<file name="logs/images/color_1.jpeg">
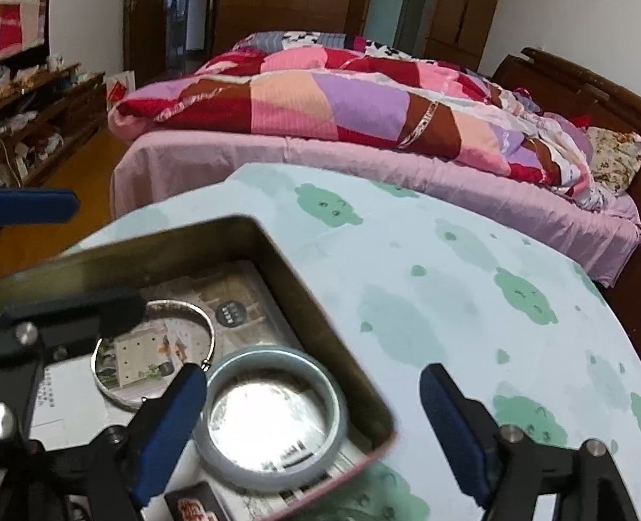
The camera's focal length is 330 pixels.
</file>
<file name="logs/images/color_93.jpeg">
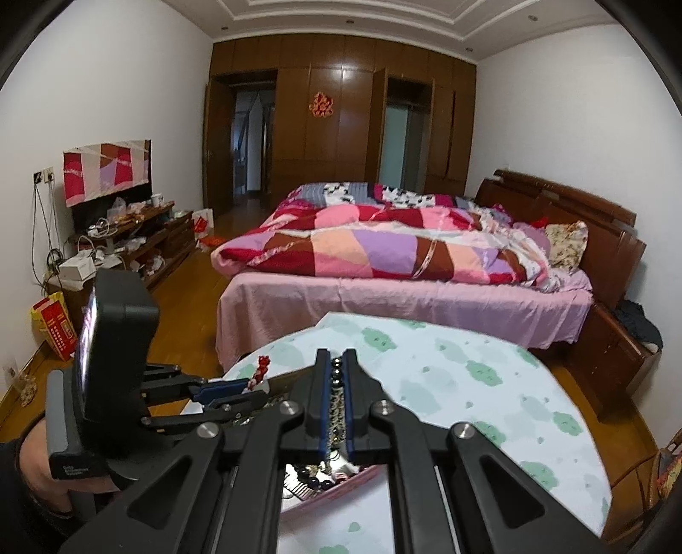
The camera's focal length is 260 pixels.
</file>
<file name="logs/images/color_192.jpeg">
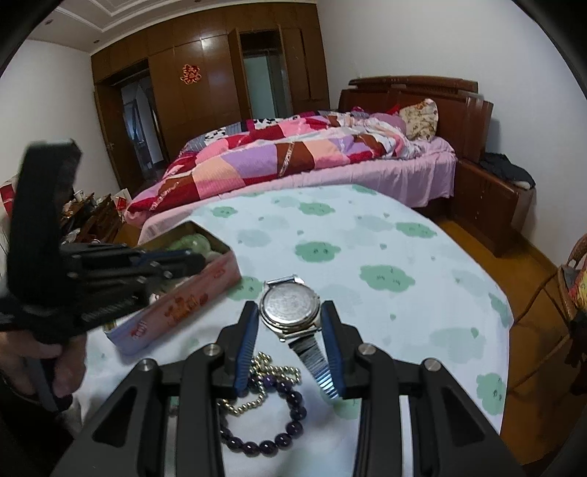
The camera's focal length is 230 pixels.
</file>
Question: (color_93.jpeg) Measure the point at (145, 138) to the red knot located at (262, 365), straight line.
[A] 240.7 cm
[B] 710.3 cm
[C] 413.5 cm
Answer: A

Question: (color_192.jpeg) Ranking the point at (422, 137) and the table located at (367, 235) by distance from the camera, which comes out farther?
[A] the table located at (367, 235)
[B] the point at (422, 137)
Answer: B

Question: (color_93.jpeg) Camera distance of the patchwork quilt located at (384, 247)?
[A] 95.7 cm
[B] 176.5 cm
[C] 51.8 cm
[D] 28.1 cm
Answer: A

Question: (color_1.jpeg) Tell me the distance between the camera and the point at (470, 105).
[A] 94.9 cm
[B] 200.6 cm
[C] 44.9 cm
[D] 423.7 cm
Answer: A

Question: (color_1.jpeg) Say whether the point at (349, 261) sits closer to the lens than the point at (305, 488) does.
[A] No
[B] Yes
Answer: A

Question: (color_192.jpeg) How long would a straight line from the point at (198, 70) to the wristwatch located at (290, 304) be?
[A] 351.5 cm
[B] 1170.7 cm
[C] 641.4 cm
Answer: A

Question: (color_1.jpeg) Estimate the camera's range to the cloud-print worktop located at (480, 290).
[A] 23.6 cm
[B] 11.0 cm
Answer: A

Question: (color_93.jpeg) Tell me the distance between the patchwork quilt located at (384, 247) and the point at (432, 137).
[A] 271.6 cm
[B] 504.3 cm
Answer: A

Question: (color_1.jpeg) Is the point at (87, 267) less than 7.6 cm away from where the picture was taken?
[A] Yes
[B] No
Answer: B

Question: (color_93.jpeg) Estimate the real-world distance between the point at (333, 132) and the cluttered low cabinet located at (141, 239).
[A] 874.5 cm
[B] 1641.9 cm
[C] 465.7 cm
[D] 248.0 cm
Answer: D

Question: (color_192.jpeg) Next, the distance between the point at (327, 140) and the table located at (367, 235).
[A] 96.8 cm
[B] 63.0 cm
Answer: A

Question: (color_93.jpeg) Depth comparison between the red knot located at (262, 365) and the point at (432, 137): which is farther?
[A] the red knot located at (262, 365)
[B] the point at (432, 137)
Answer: B

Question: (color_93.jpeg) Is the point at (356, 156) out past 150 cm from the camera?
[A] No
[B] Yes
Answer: B

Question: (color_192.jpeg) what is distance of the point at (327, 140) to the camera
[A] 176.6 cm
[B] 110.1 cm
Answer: B

